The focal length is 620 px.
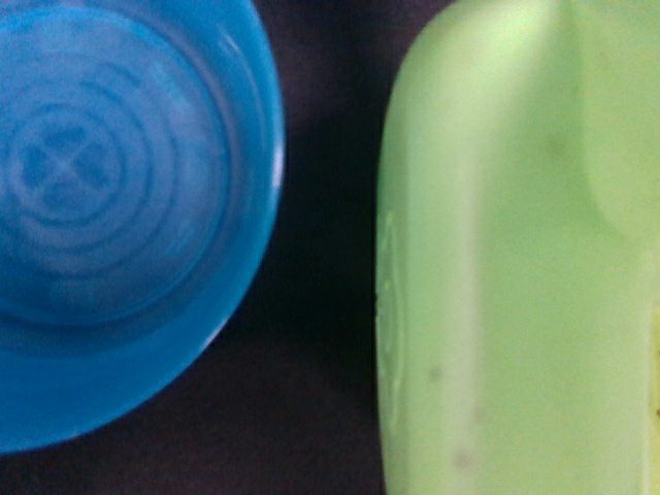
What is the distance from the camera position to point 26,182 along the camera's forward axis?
162mm

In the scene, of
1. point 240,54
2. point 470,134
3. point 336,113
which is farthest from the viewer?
point 336,113

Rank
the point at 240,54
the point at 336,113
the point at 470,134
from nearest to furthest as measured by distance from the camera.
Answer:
the point at 470,134, the point at 240,54, the point at 336,113

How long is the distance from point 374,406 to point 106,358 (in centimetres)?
6.8

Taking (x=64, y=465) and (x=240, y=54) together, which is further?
(x=64, y=465)

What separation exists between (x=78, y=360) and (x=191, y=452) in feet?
0.122

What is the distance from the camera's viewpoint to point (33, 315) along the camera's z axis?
0.163 meters

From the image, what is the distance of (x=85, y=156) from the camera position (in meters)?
0.162

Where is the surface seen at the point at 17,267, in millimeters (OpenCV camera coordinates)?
(-81, 5, 163)

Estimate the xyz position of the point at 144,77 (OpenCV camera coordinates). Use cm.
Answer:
(-4.8, -4.4, 16.1)

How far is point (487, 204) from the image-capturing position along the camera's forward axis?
84 mm

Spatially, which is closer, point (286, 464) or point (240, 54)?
point (240, 54)

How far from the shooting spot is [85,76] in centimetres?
16.1

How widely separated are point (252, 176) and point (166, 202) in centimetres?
2.8

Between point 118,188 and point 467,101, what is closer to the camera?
point 467,101

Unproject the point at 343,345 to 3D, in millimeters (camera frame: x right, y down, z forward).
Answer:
(3, 25, 162)

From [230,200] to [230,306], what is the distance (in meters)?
0.050

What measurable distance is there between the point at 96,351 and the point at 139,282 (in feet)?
0.065

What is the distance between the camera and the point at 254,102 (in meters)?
0.134

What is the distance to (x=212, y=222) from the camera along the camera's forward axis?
162 millimetres

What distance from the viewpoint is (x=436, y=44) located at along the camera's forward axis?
0.091 meters

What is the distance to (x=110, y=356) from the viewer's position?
15.3cm

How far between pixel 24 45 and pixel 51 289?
0.205 ft
